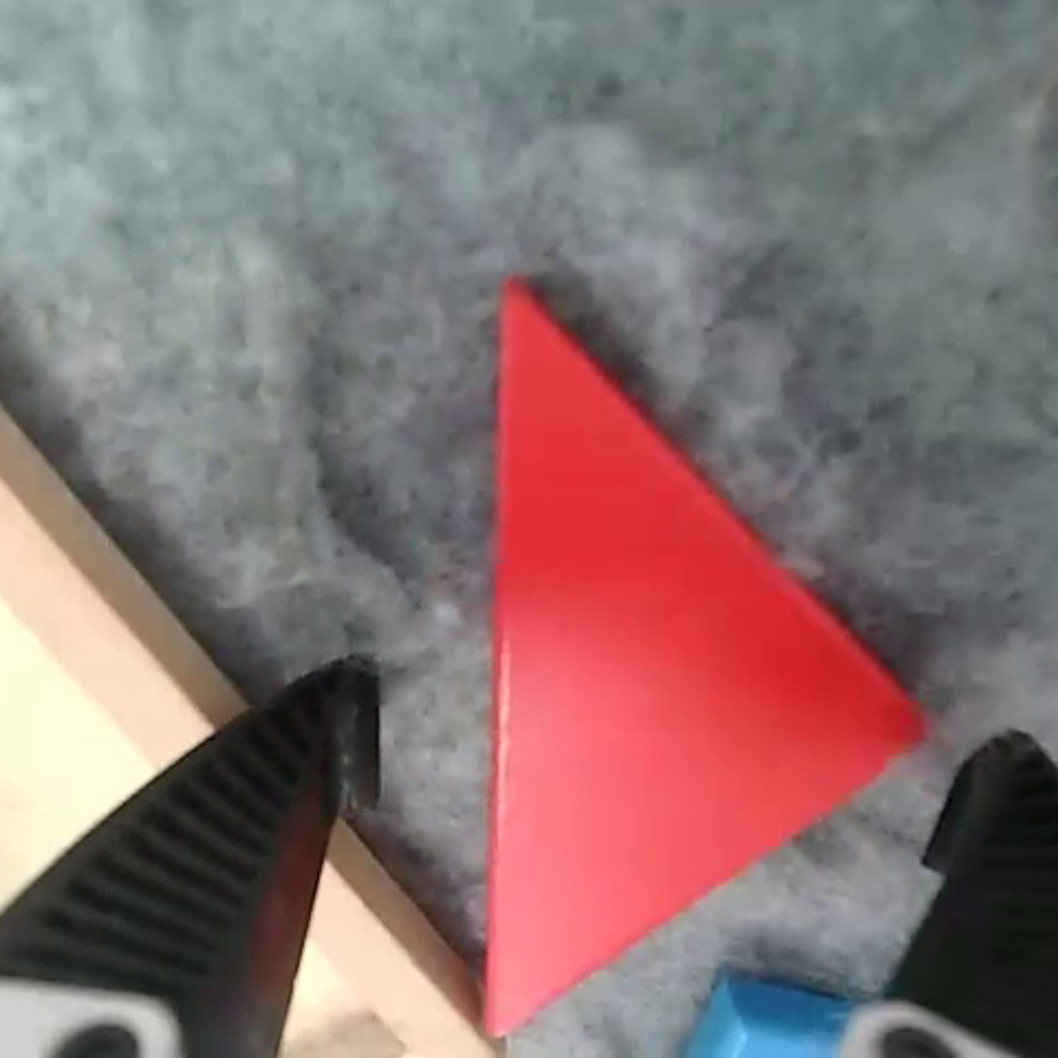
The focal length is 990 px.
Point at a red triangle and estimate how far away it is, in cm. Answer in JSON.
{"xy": [646, 686], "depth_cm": 11.1}
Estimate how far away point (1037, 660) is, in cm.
11.4
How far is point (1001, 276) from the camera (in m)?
0.10
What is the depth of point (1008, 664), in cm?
11.4
